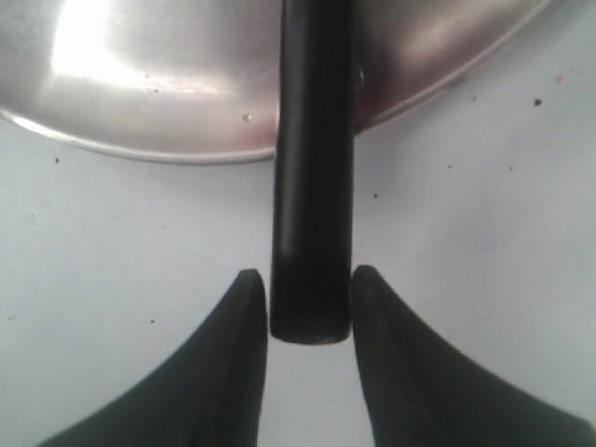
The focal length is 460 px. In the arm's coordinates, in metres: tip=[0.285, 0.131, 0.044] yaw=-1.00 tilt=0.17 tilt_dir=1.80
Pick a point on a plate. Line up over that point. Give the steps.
Plate: at (169, 103)
Where the gripper would land: (302, 331)
Gap right in the image ≈ -0.051 m
Gap up in the image ≈ 0.053 m
Image right, in the arm's axes = (cos(yaw), sin(yaw)) = (cos(-1.00), sin(-1.00)) = (0.540, -0.841)
Image up, in the arm's axes = (-sin(yaw), cos(yaw)) = (0.841, 0.540)
Move = gap right × image right + gap up × image up = -0.051 × (0.540, -0.841) + 0.053 × (0.841, 0.540) = (0.017, 0.072) m
Target = tip + move = (0.285, 0.131) + (0.017, 0.072) = (0.302, 0.203) m
Distance to move = √(0.017² + 0.072²) = 0.074 m
Already lined up (within 0.02 m)? 0.074 ≥ 0.02, so no
